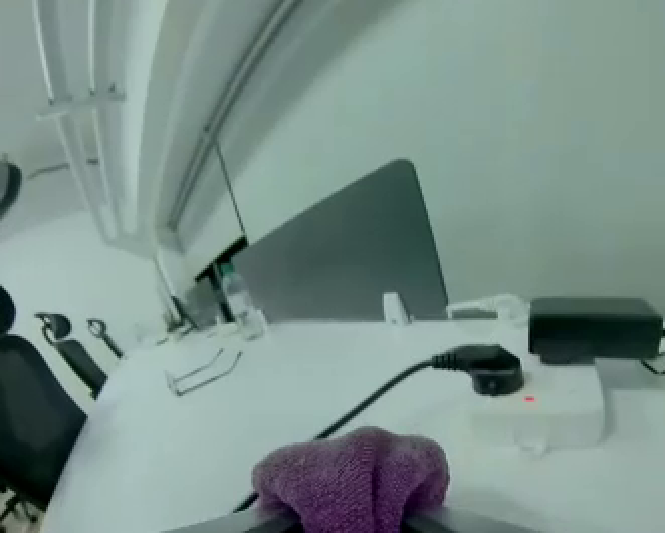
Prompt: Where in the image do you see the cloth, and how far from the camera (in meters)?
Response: (350, 527), 0.07 metres

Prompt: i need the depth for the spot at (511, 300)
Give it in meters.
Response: 0.28 metres

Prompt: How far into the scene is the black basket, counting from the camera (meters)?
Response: I can't answer that: there isn't a black basket in the photo.

